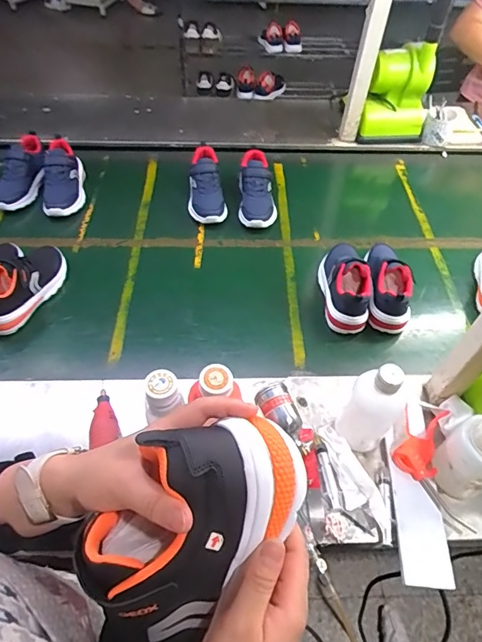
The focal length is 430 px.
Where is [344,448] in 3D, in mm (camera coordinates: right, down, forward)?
(160, 196, 667)

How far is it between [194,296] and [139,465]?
0.635 meters

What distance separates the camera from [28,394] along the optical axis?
2.437 feet

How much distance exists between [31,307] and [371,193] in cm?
110.9

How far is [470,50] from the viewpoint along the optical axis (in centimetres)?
145.3

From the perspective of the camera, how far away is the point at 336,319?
844mm

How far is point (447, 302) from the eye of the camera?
36.68 inches

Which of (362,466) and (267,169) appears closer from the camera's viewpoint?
(362,466)

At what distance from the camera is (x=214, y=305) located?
88.3cm

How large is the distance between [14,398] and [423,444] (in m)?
0.674

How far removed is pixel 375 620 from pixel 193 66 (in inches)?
84.31

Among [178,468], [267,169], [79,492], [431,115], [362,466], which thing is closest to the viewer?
[178,468]

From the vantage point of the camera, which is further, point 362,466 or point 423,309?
point 423,309

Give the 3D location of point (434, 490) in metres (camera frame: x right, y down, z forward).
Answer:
(0.285, 0.250, 0.637)

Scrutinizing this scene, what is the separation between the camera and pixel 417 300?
3.062 ft

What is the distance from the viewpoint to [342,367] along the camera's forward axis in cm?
83.6

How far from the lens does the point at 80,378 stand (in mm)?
756

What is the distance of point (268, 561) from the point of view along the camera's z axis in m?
0.272

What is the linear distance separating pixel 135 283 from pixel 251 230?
30.5 cm

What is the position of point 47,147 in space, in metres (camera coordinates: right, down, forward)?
(-0.467, -0.419, 1.044)

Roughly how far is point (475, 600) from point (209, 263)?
118.5 cm

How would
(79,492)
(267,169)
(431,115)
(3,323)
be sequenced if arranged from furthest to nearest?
(431,115) > (267,169) > (3,323) > (79,492)
